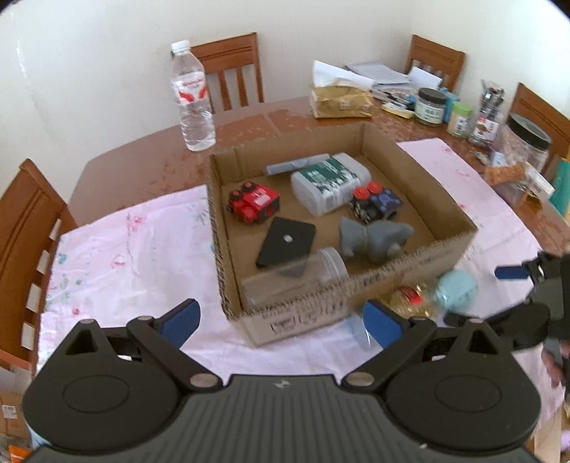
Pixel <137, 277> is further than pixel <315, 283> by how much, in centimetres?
approx. 8.2cm

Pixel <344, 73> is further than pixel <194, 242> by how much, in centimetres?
approx. 11.9cm

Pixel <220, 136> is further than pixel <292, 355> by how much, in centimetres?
approx. 28.2cm

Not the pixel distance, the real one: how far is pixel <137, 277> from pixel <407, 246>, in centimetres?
approx. 33.2cm

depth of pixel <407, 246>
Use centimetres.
approx. 28.8cm

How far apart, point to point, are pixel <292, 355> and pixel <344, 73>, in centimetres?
approx. 50.9cm

